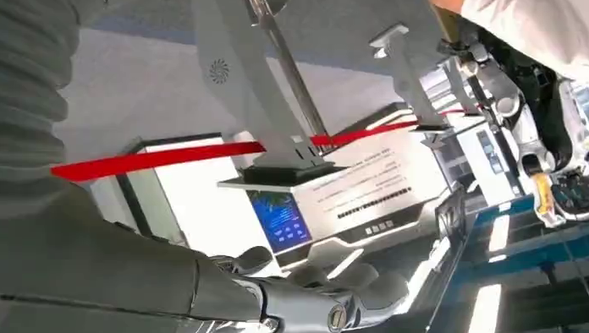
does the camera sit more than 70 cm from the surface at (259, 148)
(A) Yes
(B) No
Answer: (A)
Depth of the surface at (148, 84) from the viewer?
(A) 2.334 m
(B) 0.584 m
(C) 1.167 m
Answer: (A)
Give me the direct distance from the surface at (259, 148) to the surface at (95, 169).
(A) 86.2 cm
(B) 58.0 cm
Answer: (B)
